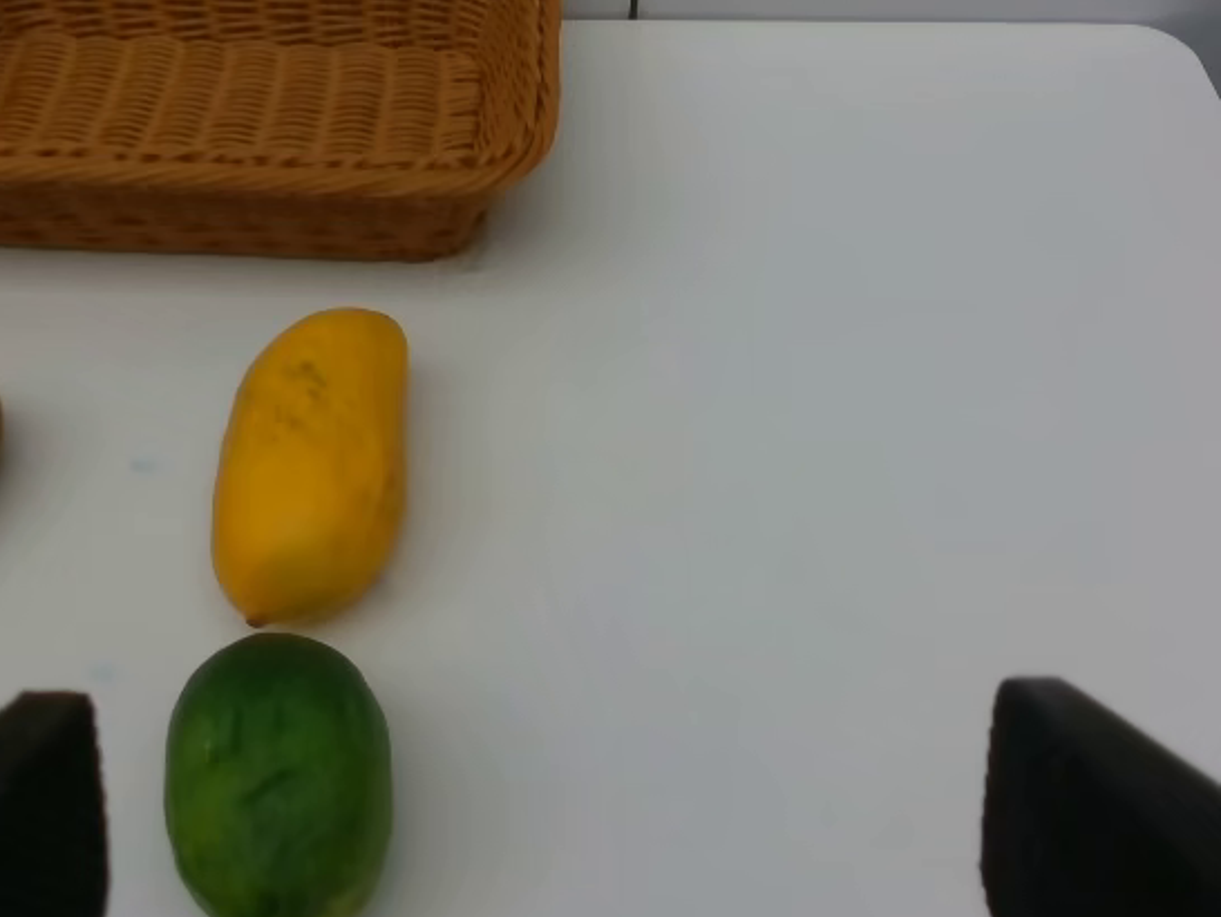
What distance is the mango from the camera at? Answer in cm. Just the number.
41
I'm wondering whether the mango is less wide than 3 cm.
no
